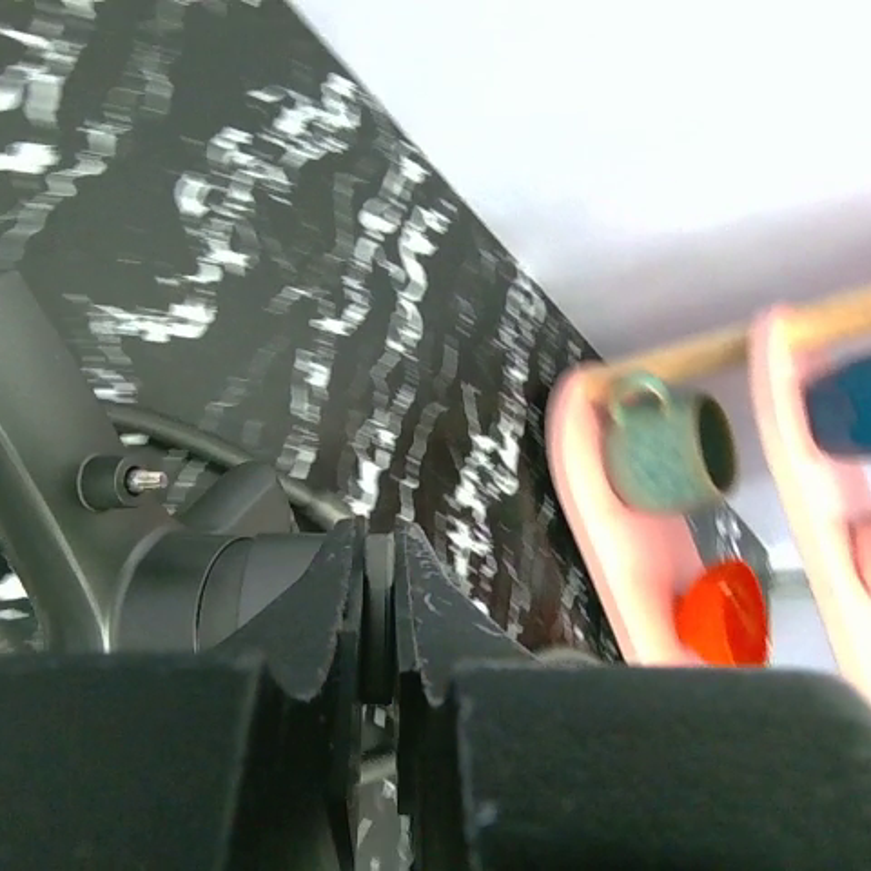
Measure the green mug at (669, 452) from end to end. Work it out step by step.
Actual size ≈ 10.6 cm
Opposite edges: (669, 385), (669, 512)
Apparent size = 512 - 385 = 127 px
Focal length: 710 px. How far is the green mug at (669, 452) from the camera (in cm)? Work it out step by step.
Distance = focal length × actual size / apparent size = 710 × 10.6 / 127 = 59.3 cm
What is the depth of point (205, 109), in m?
0.422
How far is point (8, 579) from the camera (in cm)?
29.8
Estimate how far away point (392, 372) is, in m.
0.494
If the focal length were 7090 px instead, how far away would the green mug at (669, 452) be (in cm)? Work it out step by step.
Distance = focal length × actual size / apparent size = 7090 × 10.6 / 127 = 591.8 cm
